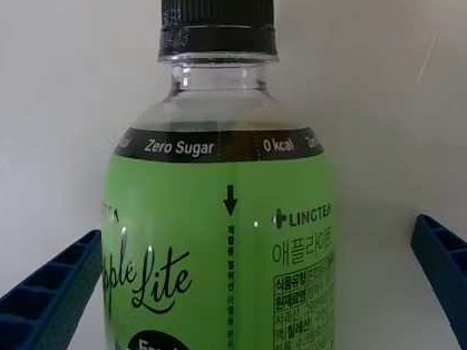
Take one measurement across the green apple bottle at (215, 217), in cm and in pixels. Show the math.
Real size ≈ 5.6 cm
Opposite edges: (103, 217), (333, 217)
Apparent size = 333 - 103 = 230 px
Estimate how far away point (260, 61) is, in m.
0.113
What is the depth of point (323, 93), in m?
0.146
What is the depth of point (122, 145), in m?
0.109
